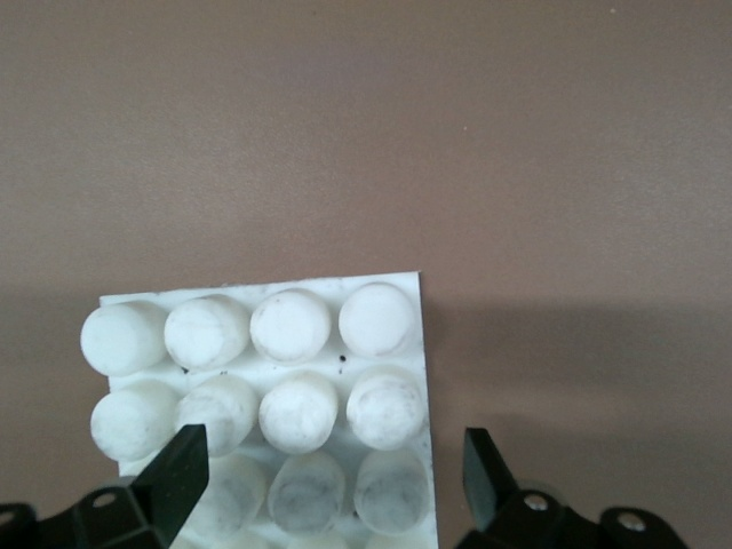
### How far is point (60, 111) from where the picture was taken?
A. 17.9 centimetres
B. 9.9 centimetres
A

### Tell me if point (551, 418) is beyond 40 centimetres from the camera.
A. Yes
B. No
B

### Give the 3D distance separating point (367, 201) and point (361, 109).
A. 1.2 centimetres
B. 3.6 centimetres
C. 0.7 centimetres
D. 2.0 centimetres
B

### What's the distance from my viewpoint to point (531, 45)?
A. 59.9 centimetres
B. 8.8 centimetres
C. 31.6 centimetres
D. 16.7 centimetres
D

